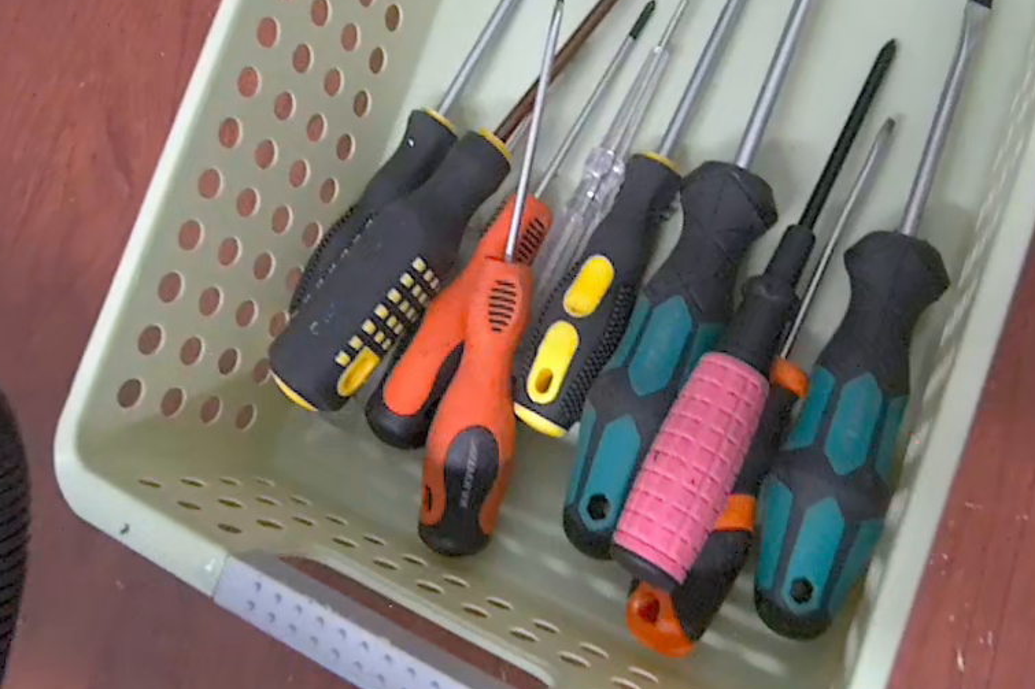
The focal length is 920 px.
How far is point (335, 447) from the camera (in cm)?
31.0
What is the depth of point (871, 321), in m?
0.243
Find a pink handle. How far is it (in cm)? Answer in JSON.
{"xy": [682, 485], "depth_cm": 22.8}
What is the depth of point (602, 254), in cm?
27.7
